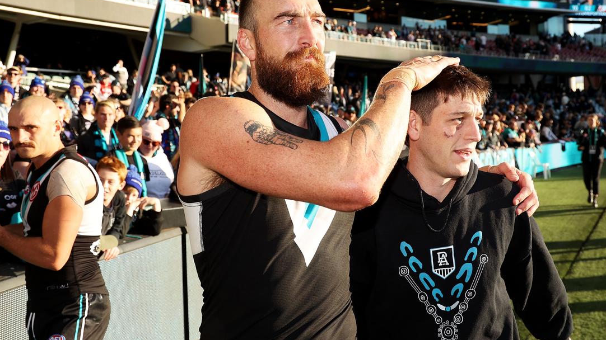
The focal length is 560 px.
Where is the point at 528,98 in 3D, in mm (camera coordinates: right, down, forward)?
(16303, -5165, 40349)

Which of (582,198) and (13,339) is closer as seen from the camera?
(13,339)

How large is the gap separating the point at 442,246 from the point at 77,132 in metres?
6.68

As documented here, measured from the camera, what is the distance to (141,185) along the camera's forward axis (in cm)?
541

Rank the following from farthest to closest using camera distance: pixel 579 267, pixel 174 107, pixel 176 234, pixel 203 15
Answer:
pixel 203 15 > pixel 174 107 > pixel 579 267 > pixel 176 234

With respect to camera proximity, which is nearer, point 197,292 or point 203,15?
point 197,292

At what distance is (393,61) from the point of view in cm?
3754

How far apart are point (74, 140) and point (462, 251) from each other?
574 centimetres

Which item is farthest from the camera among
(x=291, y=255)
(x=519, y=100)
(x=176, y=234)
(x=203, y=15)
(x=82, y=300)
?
(x=519, y=100)

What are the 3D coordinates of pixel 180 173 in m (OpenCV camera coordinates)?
(-0.37, 0.01, 1.71)

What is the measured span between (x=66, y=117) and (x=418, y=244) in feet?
22.4

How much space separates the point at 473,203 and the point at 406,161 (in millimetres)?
447

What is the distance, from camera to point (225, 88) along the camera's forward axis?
20.6 meters

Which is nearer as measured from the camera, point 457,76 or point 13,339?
point 457,76

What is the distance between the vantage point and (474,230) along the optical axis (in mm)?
2336

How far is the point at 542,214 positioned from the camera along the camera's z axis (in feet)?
39.0

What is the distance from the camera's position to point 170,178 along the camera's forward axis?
6536mm

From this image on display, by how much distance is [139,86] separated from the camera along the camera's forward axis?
6.83 m

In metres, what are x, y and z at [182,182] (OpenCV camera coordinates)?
(-0.37, 0.04, 1.71)

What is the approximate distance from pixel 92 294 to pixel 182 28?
91.1 feet

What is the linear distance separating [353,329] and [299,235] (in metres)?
0.46

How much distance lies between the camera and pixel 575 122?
34.4 metres

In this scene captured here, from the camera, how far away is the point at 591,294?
6.53 meters
